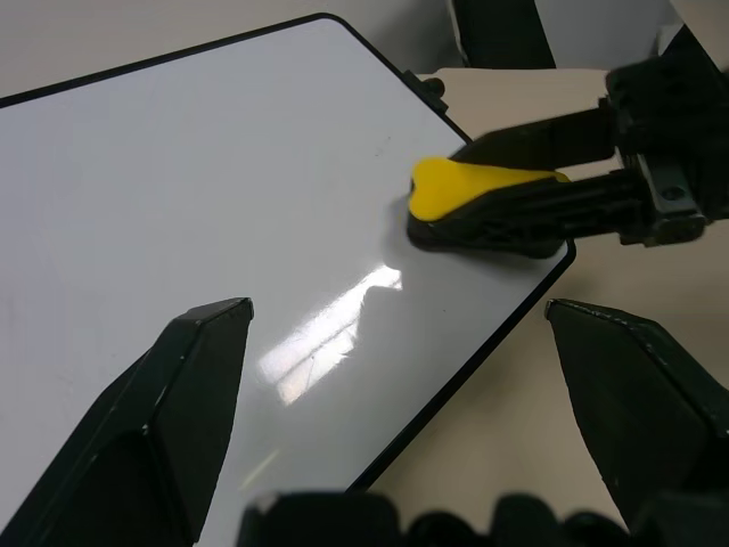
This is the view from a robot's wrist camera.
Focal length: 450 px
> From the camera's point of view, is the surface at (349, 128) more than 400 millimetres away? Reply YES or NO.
NO
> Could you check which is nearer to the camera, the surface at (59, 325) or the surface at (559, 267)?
the surface at (59, 325)
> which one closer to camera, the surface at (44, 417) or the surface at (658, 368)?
the surface at (658, 368)
